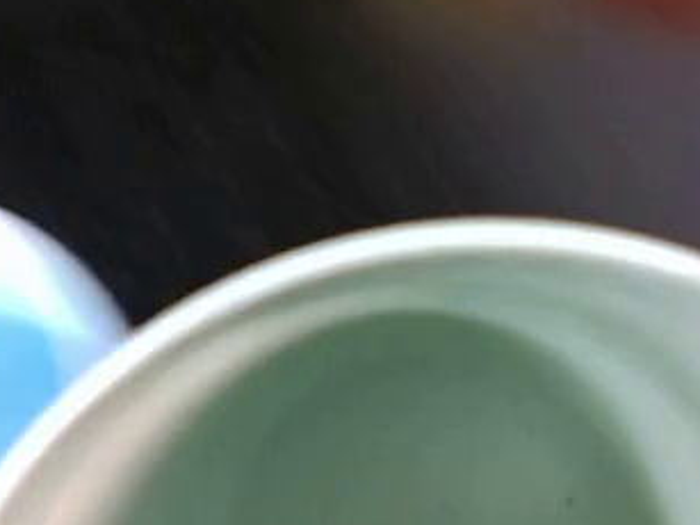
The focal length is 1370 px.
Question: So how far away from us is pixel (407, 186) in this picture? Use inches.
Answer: 12.0 in or so.

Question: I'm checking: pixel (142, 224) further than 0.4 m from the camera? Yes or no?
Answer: No

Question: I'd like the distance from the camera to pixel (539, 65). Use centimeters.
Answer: Approximately 30.6 cm.

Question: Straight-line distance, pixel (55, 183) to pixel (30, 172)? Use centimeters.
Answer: Just about 0.7 cm.

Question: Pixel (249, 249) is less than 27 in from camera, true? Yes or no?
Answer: Yes

